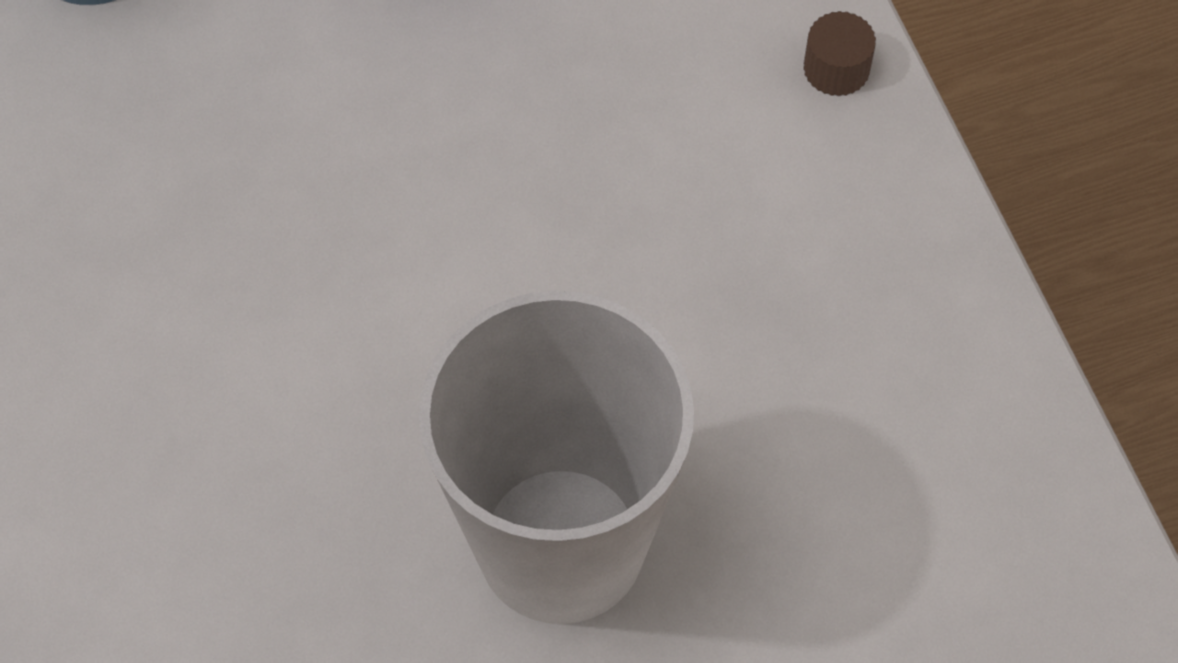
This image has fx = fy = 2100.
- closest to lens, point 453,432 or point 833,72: point 453,432
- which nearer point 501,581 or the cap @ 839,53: point 501,581
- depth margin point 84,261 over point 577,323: 11.0 centimeters
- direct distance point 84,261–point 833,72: 26.4 centimeters
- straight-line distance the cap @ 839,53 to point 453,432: 21.5 centimeters
